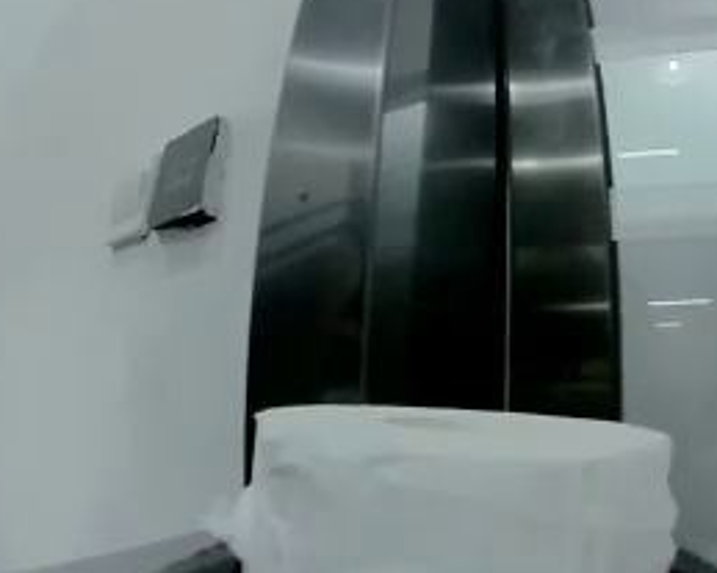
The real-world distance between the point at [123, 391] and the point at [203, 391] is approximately 0.13 m.
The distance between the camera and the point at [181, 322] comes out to 0.35 m.
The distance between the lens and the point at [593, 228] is 0.33 m.
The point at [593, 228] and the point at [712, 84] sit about 0.20 m from each other.
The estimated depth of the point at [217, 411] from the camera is 0.30 m.
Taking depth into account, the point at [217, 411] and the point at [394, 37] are 0.27 m apart.
